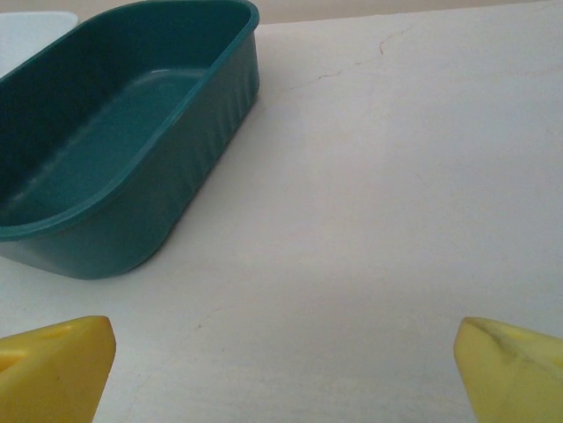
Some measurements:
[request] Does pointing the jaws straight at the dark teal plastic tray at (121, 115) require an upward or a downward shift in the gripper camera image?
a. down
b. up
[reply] b.
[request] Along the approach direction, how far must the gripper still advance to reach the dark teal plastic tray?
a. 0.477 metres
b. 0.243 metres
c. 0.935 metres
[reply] b.
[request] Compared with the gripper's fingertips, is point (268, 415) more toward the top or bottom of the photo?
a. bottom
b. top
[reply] a.
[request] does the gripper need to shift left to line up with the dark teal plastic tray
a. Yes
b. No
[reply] a.
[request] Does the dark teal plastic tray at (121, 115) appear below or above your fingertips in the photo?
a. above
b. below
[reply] a.
